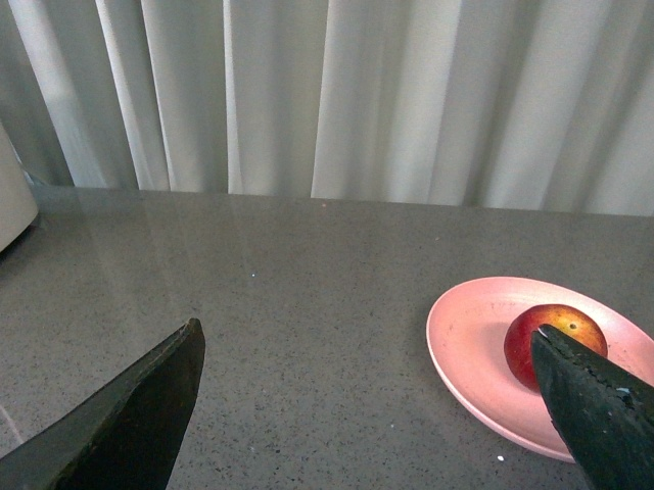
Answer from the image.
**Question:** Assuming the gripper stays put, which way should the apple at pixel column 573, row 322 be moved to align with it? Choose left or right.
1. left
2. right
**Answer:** 1

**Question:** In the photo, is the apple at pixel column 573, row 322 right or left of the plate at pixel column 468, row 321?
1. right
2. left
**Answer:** 1

